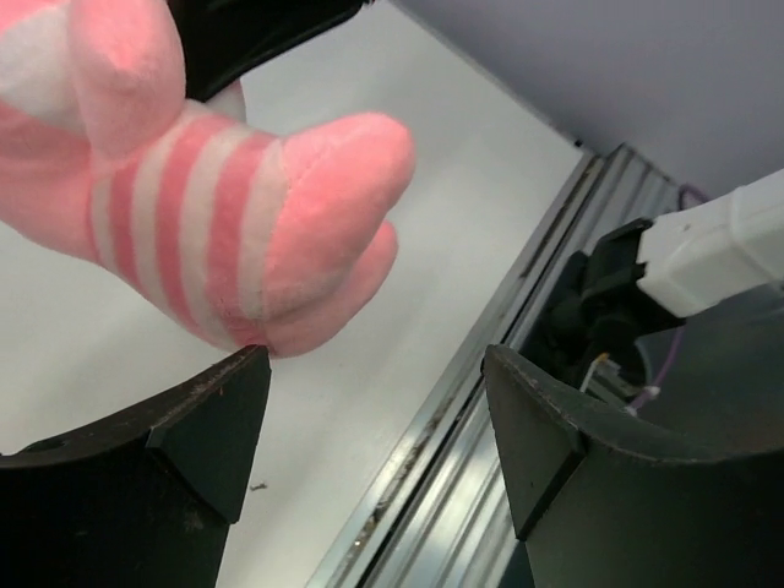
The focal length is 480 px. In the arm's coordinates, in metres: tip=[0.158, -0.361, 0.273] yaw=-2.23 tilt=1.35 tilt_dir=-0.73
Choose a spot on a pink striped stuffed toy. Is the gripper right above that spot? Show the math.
Pink striped stuffed toy: pixel (251, 233)
Spot straight below the gripper: (291, 458)
Gap right in the picture ~ -0.041 m
Gap up in the picture ~ 0.020 m
Picture right, in the arm's axes = (cos(yaw), sin(yaw)) = (cos(-2.23), sin(-2.23)) = (-0.612, -0.790)
Picture up, in the arm's axes = (-sin(yaw), cos(yaw)) = (0.790, -0.612)
Move = gap right * picture right + gap up * picture up = -0.041 * (-0.612, -0.790) + 0.020 * (0.790, -0.612) = (0.041, 0.020) m
Goal = tip + move = (0.158, -0.361) + (0.041, 0.020) = (0.199, -0.341) m
Distance to move = sqrt(0.041**2 + 0.020**2) = 0.046 m
Lined up (within 0.02 m)? 0.046 >= 0.02, so no
